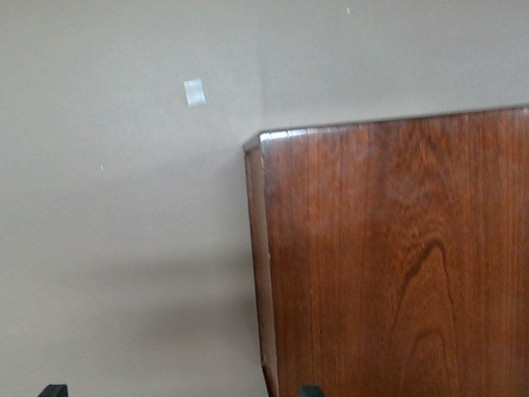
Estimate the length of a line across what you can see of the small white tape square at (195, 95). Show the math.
Actual size ≈ 3.3 cm
Opposite edges: (192, 80), (197, 104)
Size in the image = √((197 - 192)² + (104 - 80)²) = 25 px
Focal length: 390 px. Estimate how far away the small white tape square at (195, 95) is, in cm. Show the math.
Depth = focal length × actual size / size in the image = 390 × 3.3 / 25 = 51.5 cm
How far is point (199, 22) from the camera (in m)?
0.513
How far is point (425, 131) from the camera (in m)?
0.343
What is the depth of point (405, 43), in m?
0.518
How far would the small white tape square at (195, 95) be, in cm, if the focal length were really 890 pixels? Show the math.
Depth = focal length × actual size / size in the image = 890 × 3.3 / 25 = 117.5 cm
